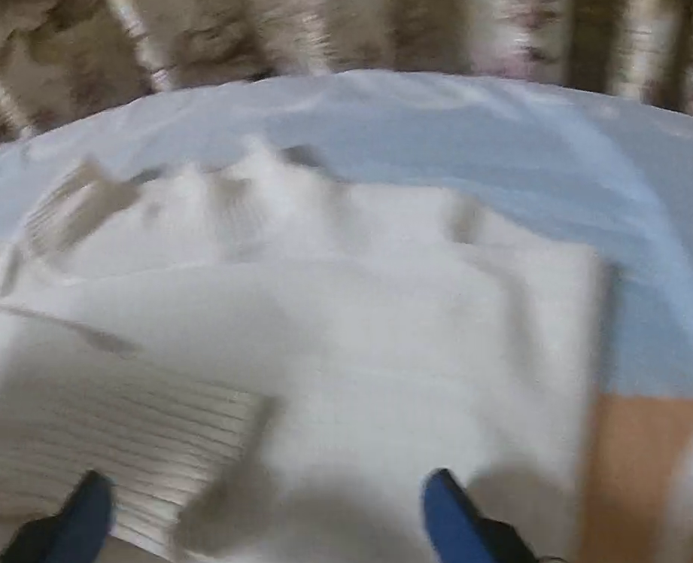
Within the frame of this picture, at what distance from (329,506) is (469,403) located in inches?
2.28

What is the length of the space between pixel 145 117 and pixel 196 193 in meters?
0.147

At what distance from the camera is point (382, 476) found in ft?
0.452

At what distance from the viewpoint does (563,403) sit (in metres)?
0.148

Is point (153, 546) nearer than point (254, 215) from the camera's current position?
Yes

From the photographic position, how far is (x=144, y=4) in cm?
44.5

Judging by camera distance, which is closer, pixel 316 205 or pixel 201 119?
pixel 316 205

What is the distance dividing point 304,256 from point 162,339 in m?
0.071

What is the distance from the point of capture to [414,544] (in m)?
0.122

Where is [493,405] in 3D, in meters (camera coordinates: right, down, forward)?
(0.051, 0.040, 0.149)

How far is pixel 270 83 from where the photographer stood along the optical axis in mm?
331

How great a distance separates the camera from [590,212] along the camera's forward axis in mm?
212

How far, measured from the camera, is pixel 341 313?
0.591ft

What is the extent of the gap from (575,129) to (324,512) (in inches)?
9.98

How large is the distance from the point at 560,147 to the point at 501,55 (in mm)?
253

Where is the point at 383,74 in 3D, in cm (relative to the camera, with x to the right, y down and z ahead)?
(3.2, -15.2, 31.7)

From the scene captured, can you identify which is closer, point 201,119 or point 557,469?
point 557,469

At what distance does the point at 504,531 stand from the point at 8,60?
2.233 feet

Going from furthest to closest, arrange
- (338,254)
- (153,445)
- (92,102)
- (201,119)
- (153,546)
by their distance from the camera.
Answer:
(92,102) → (201,119) → (338,254) → (153,445) → (153,546)

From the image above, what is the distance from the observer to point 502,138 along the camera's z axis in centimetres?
25.5

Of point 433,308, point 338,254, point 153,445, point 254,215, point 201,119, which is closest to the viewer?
point 153,445

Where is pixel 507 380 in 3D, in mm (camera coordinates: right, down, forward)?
(57, 32, 154)

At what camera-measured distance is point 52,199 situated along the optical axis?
0.238 meters
